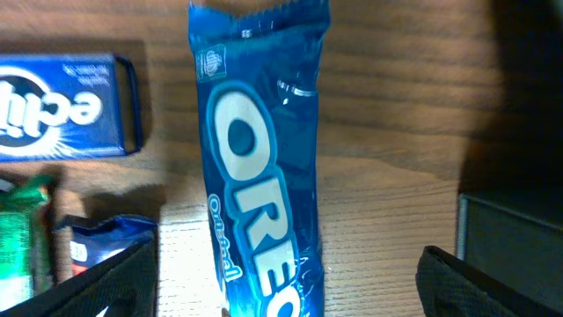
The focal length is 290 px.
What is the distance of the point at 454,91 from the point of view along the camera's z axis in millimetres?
139

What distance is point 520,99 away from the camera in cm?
14.3

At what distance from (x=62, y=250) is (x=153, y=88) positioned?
87 mm

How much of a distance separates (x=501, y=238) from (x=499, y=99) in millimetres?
68

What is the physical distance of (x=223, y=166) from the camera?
9.5 cm

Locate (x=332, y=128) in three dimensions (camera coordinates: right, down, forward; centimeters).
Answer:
(2.3, -1.5, 13.5)

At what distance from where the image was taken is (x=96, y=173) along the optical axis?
0.13m

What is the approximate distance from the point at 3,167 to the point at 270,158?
12.2 cm

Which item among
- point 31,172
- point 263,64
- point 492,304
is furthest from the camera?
point 31,172

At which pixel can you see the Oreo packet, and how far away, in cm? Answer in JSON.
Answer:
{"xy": [259, 158], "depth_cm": 9.3}

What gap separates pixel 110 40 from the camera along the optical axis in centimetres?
12.1

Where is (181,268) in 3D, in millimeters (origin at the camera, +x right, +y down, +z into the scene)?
(-50, 53, 138)

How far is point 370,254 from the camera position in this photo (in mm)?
147

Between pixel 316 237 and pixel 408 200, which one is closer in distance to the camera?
pixel 316 237

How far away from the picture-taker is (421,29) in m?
0.13

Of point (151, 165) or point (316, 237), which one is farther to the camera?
point (151, 165)

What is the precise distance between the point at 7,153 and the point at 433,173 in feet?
0.60

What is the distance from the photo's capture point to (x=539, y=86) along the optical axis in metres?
0.14
